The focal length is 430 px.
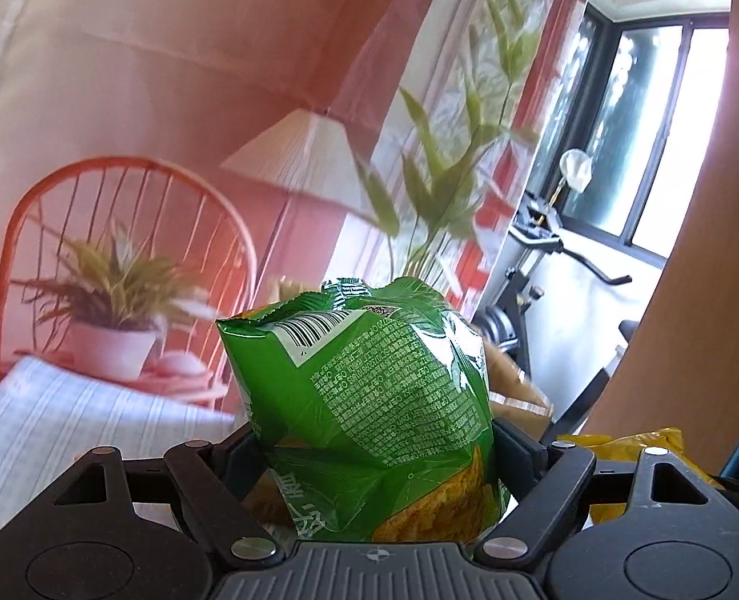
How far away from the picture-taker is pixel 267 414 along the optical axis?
0.356ft

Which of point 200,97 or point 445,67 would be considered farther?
point 445,67

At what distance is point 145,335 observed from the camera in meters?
0.57

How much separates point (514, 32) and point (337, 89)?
15.76 inches

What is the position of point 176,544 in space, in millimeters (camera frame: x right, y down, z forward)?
(-32, 39, 56)

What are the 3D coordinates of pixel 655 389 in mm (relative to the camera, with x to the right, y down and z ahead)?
(494, 149, 601)

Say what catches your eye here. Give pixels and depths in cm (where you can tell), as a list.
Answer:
- green snack bag [370,393]: 10.3 cm
- yellow snack bag [627,450]
- pale blue checked cloth [73,433]: 39.1 cm
- red chair [119,214]: 49.0 cm

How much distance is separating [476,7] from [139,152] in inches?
23.81

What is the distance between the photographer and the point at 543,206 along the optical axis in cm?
158.6

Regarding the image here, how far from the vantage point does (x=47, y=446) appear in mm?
351

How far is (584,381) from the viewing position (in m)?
1.40

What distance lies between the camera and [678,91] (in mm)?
1322

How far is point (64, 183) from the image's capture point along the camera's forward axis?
1.413ft

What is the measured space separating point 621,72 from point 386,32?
1.86 m

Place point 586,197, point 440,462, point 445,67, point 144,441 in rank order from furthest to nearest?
point 586,197 > point 445,67 > point 144,441 > point 440,462

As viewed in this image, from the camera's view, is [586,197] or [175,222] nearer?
[175,222]

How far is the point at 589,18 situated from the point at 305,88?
2096 mm

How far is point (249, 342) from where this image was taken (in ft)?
0.36
